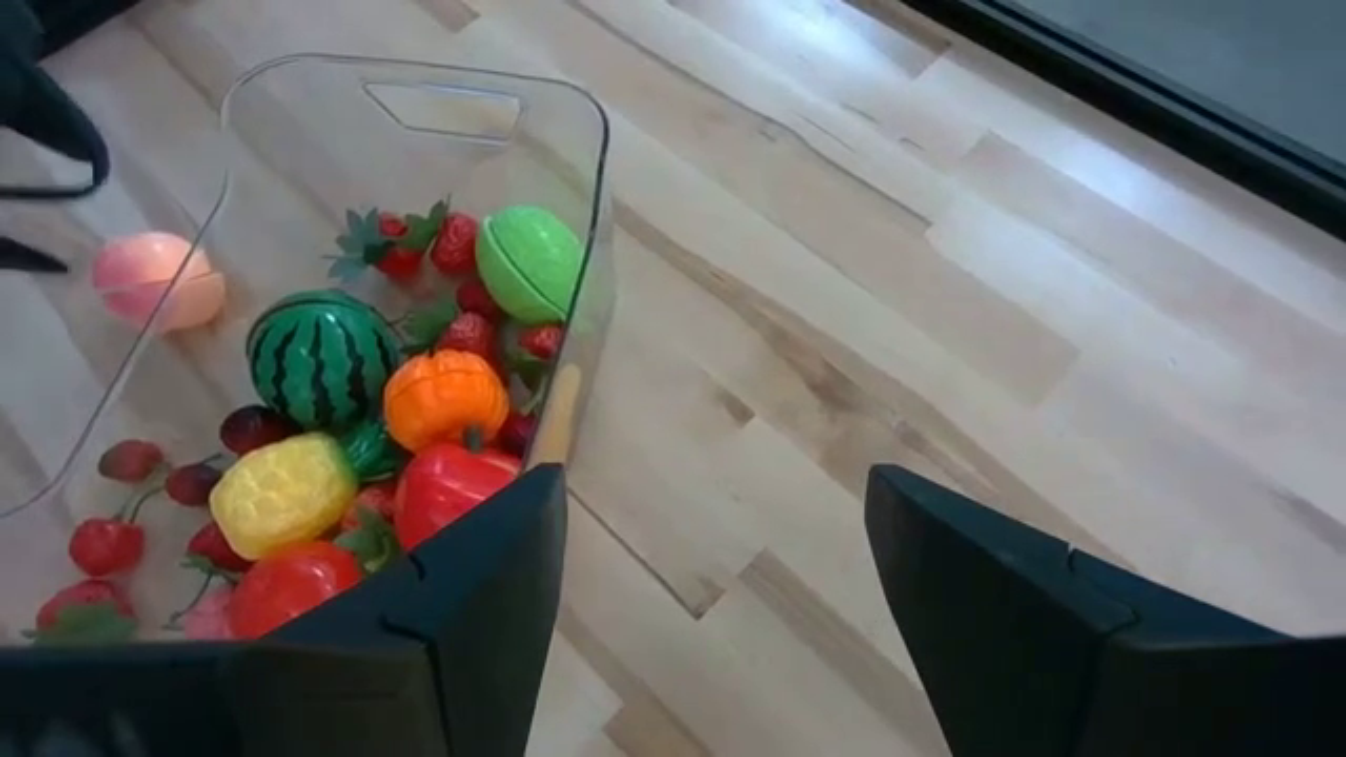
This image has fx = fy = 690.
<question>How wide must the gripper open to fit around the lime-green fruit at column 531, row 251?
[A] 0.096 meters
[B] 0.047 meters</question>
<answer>[B]</answer>
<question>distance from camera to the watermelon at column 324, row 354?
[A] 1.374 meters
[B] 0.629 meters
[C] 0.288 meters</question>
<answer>[C]</answer>
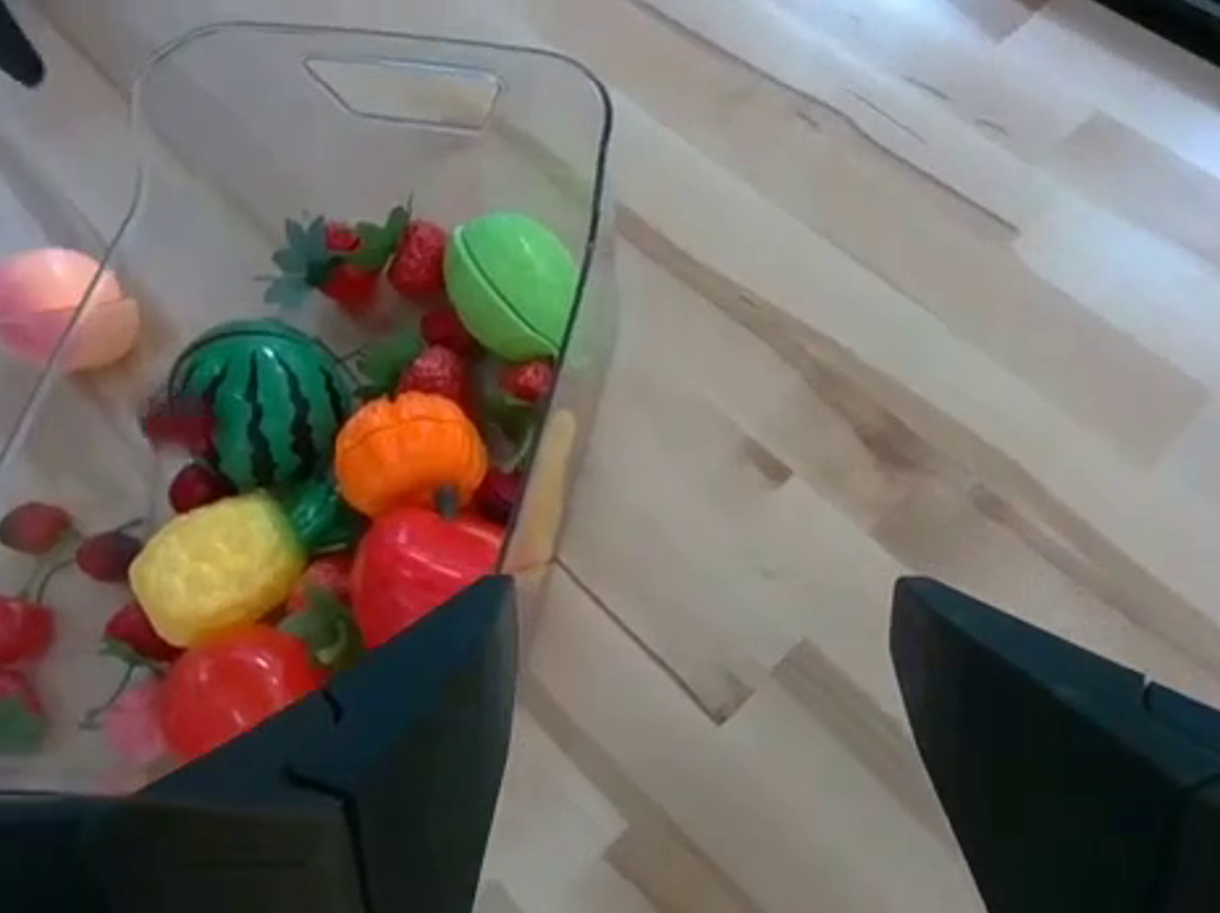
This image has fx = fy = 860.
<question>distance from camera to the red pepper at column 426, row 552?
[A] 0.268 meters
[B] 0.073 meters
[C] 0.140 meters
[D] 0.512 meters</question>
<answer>[A]</answer>
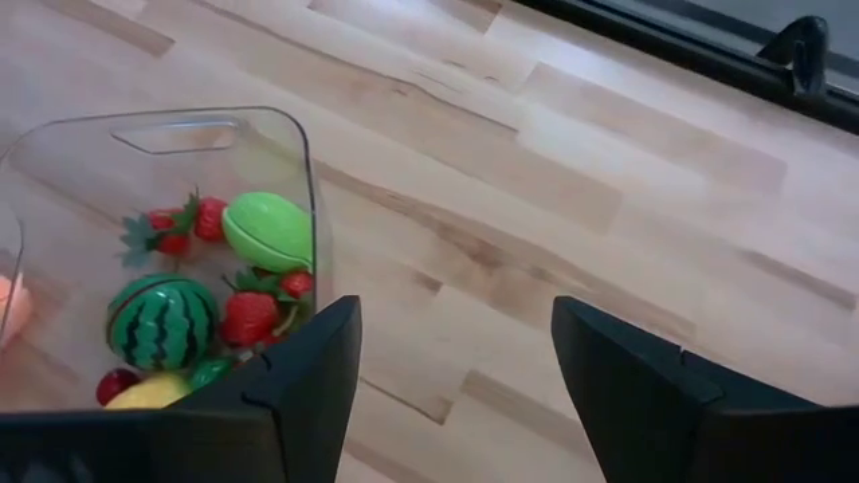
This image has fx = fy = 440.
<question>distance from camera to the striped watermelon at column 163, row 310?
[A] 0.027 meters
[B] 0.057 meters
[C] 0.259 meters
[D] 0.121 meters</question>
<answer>[C]</answer>
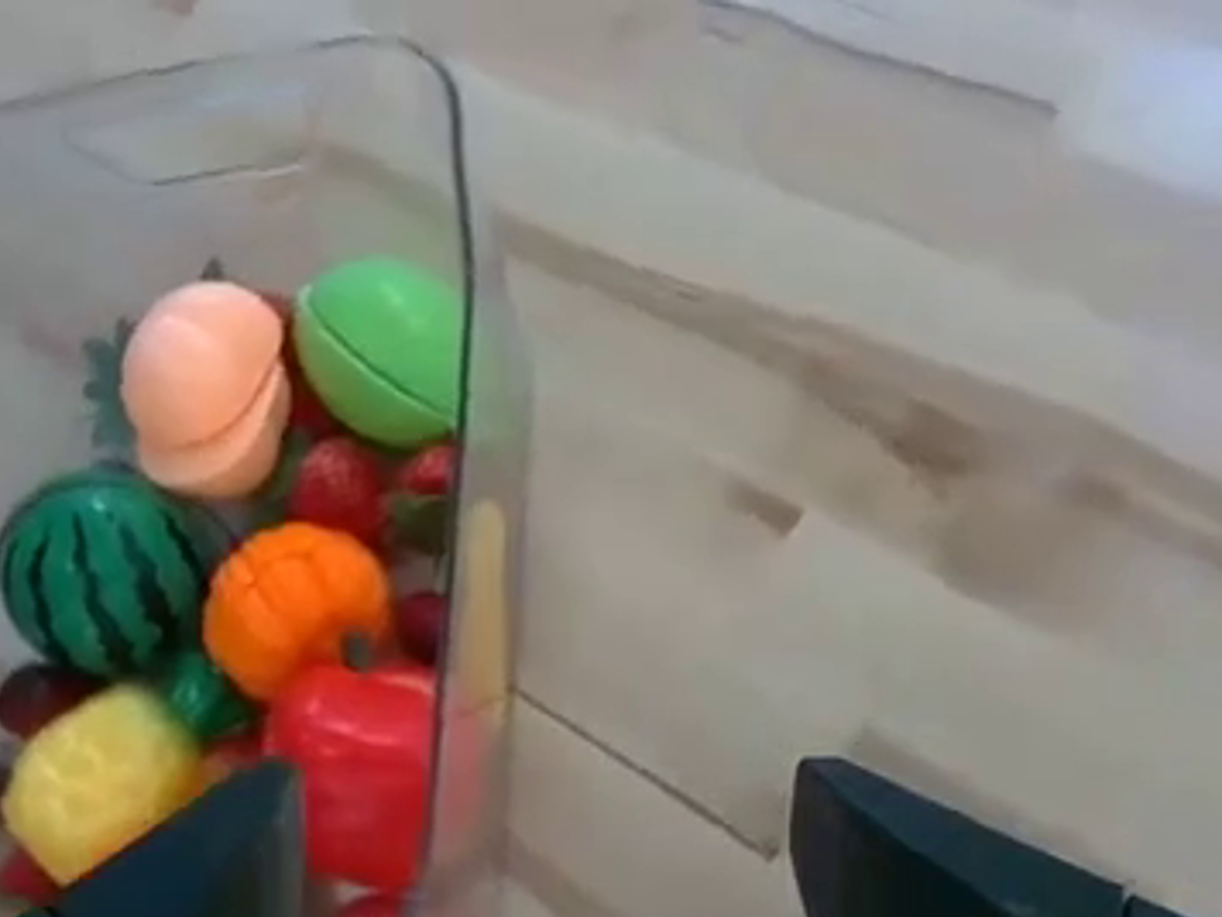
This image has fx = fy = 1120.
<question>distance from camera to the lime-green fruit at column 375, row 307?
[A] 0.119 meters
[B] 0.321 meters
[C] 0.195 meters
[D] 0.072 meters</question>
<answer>[B]</answer>
